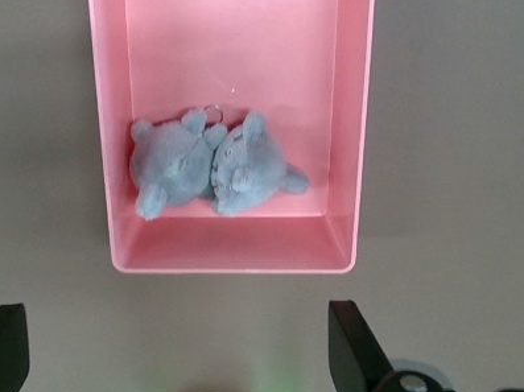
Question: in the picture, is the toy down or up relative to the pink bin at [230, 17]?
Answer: down

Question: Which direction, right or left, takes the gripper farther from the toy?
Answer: left

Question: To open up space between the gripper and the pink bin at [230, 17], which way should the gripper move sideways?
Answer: left

